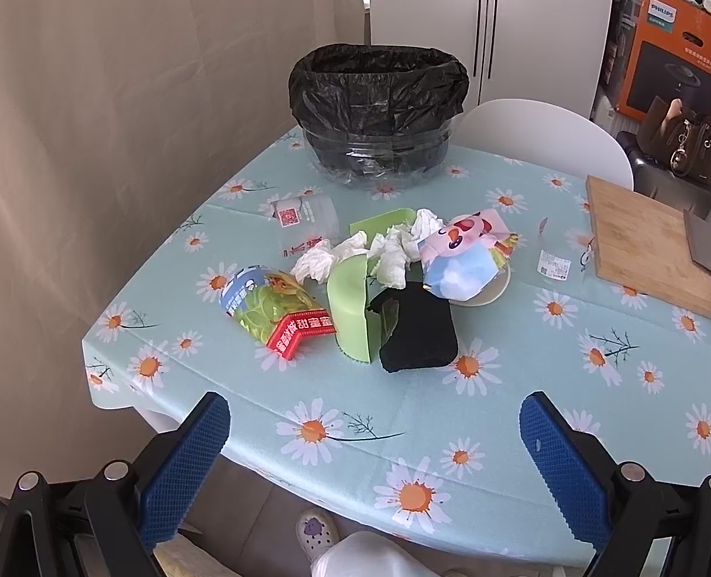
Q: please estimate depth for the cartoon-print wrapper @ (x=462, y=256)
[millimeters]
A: 304 mm
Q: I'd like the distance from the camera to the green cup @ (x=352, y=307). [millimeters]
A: 288 mm
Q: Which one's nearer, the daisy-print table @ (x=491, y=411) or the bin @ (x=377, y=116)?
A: the daisy-print table
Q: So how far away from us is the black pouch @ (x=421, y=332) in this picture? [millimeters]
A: 307 mm
